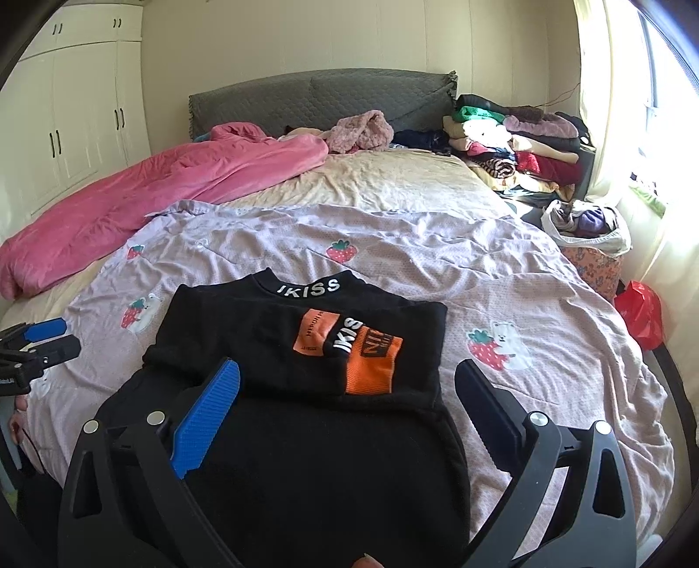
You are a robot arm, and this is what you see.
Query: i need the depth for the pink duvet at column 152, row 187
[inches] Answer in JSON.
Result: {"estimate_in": 28.6}
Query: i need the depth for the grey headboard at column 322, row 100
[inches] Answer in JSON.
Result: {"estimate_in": 64.5}
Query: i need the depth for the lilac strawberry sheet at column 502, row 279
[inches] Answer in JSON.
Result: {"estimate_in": 15.0}
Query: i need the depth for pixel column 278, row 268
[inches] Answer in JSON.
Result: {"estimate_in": 18.0}
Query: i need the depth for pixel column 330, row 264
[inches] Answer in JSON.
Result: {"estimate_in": 18.1}
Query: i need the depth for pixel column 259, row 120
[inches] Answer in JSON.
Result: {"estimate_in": 68.0}
